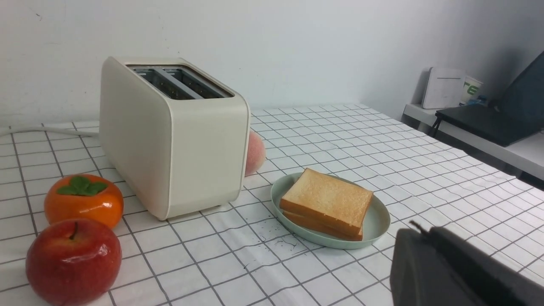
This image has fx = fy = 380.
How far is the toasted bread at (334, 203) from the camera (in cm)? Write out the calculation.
Physical span ≈ 11.0 cm
Edge pixels: (292, 186), (364, 215)
Span in the image = sqrt((364 - 292)^2 + (215 - 186)^2) = 78 px
Distance = focal length * physical span / span in the image = 380 * 11.0 / 78 = 53.6 cm
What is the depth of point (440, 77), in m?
1.415
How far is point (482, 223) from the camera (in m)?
0.673
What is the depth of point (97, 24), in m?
0.696
